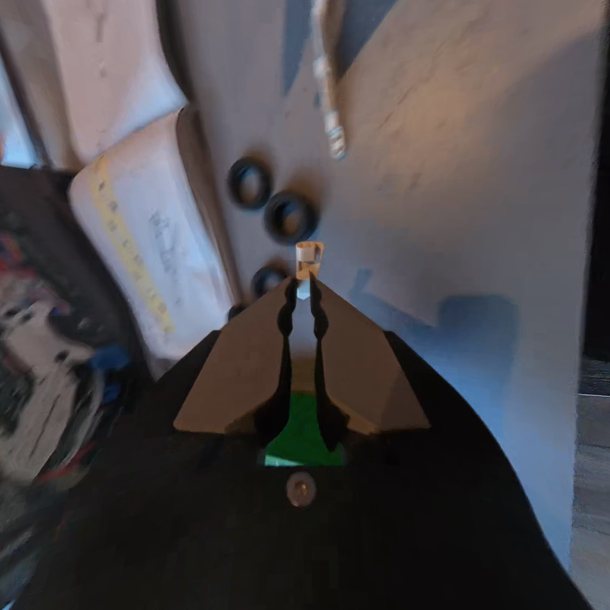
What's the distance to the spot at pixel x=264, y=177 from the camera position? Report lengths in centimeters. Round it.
23
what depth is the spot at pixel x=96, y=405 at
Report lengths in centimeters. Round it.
36
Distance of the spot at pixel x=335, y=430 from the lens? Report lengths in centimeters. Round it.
7
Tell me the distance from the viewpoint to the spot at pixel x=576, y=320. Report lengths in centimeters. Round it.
17
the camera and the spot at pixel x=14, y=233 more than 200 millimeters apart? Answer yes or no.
Yes.
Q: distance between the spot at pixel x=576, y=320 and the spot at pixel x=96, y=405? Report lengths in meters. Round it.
0.51
